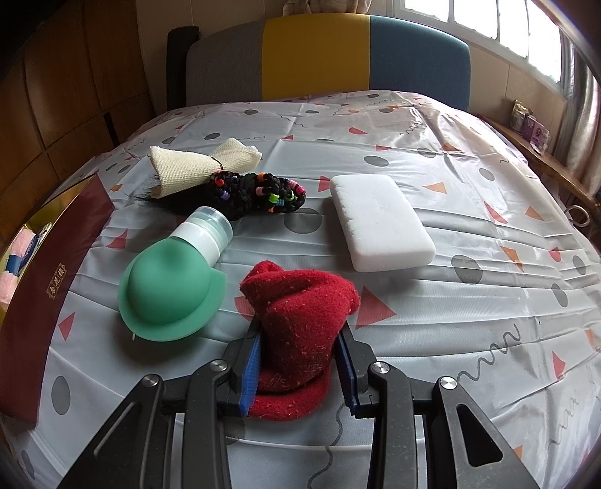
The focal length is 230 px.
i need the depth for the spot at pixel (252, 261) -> Around 0.157 meters.
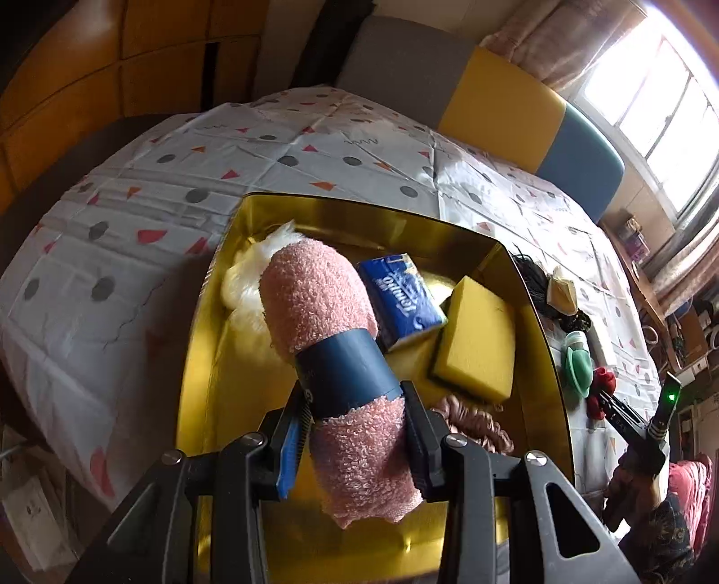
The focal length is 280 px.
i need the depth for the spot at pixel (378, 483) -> Around 0.083 meters.
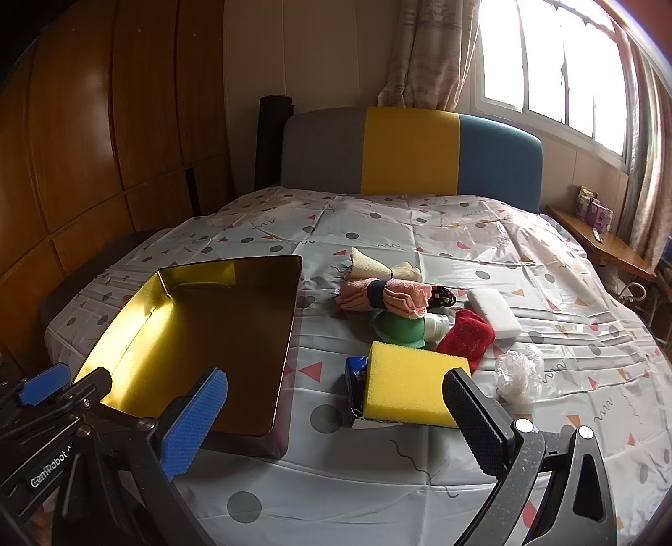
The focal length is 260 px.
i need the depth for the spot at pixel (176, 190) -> Around 1.030 meters.
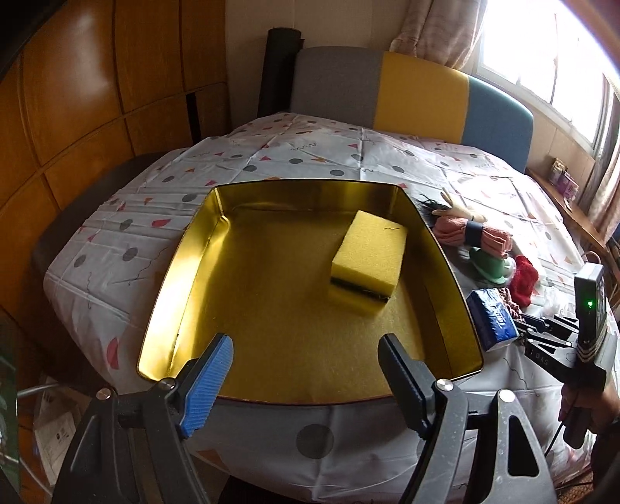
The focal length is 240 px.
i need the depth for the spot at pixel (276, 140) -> Around 0.558 meters.
